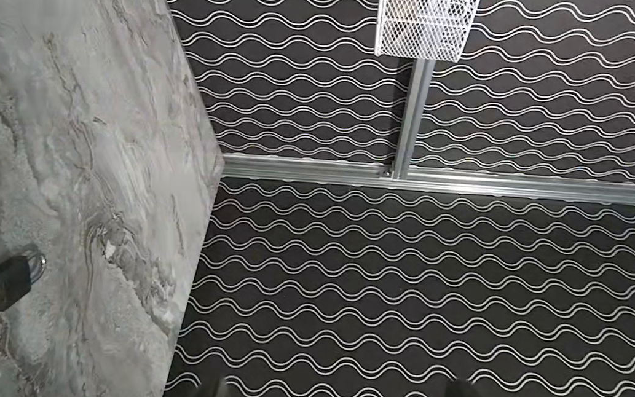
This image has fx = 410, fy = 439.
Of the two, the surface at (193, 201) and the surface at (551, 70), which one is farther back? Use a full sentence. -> Ranking the surface at (193, 201) and the surface at (551, 70) by depth, the farther comes out as the surface at (193, 201).
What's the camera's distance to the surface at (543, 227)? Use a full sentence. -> The depth of the surface at (543, 227) is 0.85 meters.
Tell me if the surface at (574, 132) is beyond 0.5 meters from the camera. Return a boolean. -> True
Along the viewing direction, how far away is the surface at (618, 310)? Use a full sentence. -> From the viewpoint of this photo, the surface at (618, 310) is 0.75 meters away.
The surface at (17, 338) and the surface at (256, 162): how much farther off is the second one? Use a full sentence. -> The range offset of the surface at (256, 162) beyond the surface at (17, 338) is 0.56 meters.
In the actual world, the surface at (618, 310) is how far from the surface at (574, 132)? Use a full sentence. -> Taking depth into account, the surface at (618, 310) and the surface at (574, 132) are 0.31 meters apart.
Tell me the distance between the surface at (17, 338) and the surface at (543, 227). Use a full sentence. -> A straight line from the surface at (17, 338) to the surface at (543, 227) would be 0.87 meters long.
